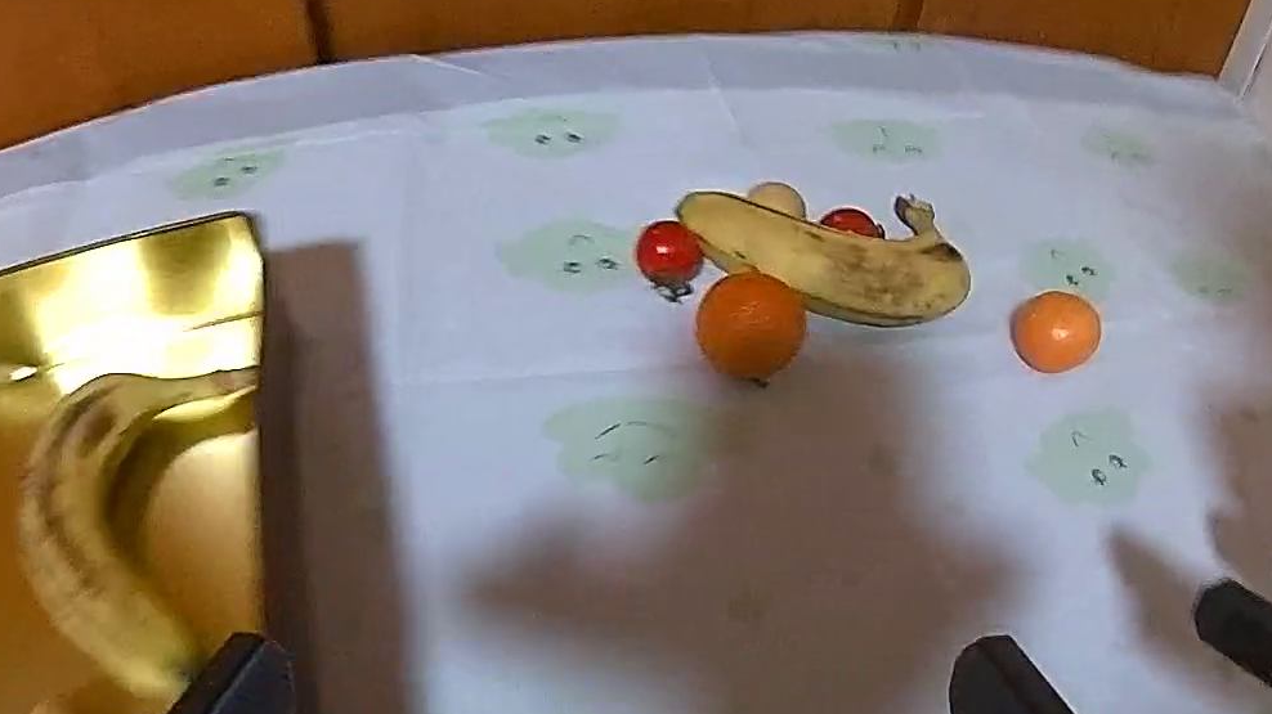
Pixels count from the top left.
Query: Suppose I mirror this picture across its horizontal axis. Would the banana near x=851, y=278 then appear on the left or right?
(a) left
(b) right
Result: b
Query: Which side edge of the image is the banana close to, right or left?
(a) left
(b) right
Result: b
